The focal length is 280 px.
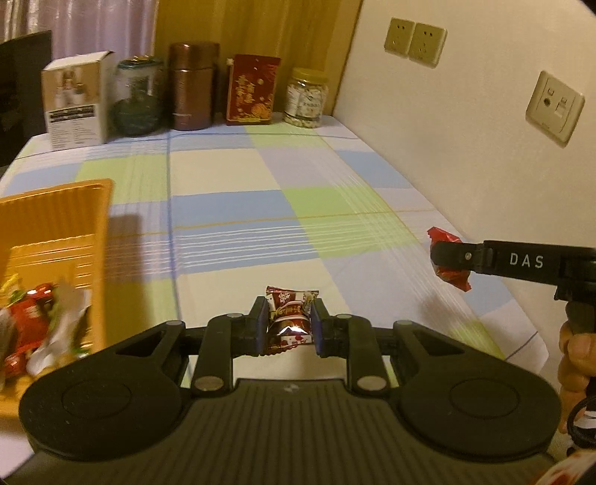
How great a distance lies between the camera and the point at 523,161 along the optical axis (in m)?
0.309

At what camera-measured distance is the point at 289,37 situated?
57.2cm

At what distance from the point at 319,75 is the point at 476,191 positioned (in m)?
0.443

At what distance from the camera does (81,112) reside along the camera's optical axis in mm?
392

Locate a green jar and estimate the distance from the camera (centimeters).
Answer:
[140, 97], 45.3 centimeters

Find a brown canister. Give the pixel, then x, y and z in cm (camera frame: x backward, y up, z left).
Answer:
(193,86), at (-49.4, 30.9, 20.1)

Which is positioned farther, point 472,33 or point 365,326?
point 472,33

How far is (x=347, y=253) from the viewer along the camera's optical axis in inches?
14.07

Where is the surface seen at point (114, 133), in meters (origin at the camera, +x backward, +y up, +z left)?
(-0.497, 0.226, 0.388)

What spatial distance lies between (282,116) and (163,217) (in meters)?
0.472

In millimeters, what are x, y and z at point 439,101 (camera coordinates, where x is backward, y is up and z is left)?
(-440, 260, -291)

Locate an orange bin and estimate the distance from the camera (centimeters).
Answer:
[56, 231], 26.6 centimeters

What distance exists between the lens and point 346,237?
38.0 cm

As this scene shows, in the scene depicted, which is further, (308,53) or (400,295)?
(308,53)

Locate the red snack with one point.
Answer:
(453, 276)

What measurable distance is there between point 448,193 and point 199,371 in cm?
53.2

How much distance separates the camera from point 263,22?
20.50 inches

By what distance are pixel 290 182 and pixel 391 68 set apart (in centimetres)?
38.7

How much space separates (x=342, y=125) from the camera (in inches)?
28.79

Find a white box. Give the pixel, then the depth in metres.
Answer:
[76,99], 0.369 metres

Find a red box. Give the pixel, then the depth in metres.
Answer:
(251, 90), 0.554 metres

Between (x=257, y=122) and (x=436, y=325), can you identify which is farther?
(x=257, y=122)

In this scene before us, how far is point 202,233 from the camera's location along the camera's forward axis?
13.34 inches
